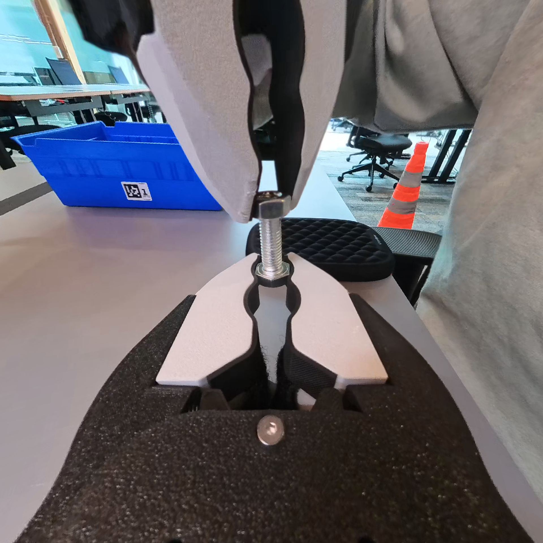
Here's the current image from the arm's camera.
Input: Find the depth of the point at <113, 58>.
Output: 439.6 centimeters.
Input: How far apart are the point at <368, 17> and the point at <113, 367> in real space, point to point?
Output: 36.3 centimeters.
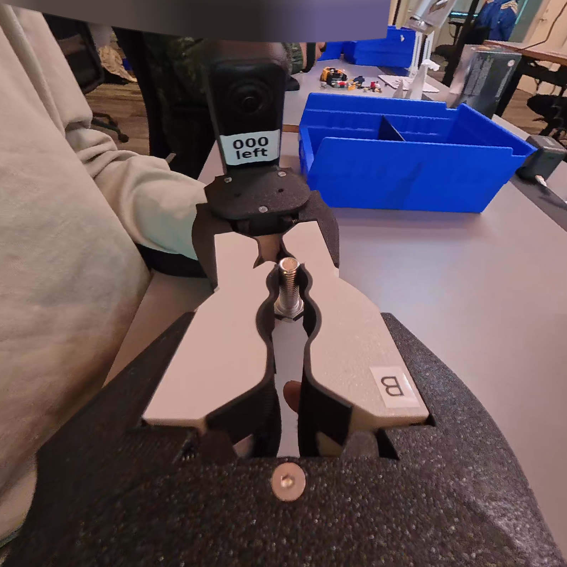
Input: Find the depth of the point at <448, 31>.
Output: 466.7 centimeters.
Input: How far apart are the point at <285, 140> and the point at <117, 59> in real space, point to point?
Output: 399.2 centimeters.
